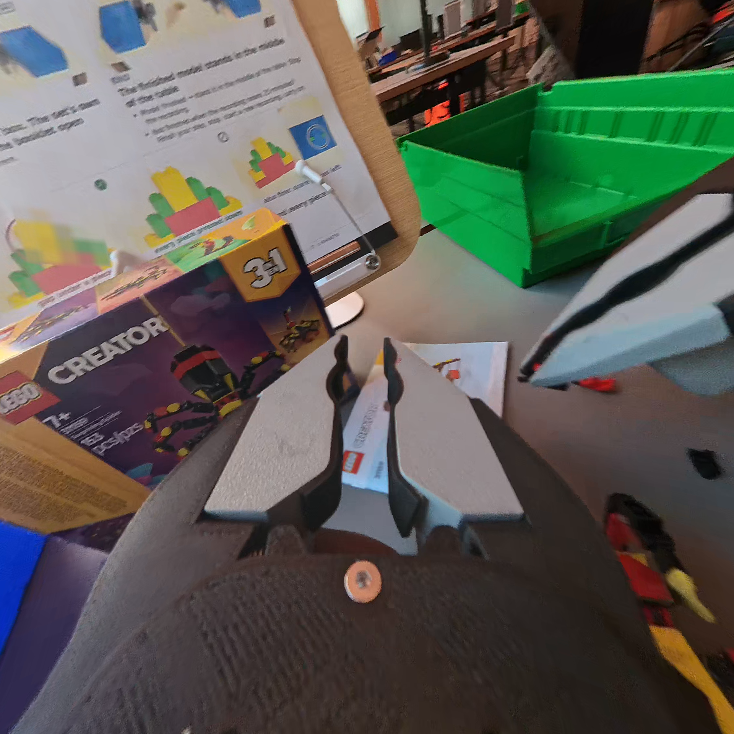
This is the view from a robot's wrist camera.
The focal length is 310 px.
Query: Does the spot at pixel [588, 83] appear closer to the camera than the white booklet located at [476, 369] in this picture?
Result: nope
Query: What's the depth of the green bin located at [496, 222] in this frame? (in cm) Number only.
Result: 27.3
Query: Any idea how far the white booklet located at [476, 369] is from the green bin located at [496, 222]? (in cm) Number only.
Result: 14.0
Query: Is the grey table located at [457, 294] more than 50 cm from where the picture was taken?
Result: nope
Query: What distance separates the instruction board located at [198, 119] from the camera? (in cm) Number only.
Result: 21.5
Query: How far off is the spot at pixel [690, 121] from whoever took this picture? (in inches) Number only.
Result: 10.9
